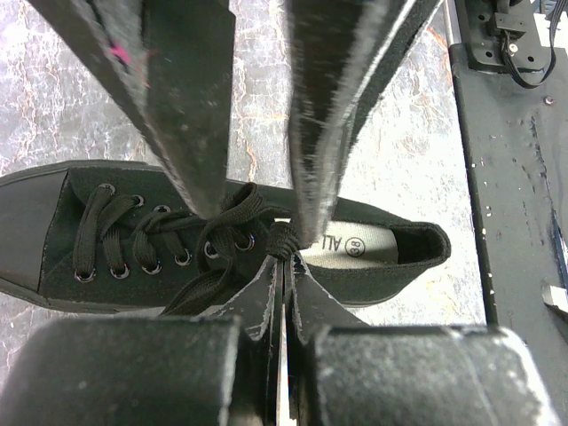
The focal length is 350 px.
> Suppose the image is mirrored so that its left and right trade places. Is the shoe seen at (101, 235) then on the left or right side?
right
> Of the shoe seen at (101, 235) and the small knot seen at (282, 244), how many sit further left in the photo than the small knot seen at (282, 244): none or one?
one
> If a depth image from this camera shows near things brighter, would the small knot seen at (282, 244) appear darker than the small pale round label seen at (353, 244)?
no
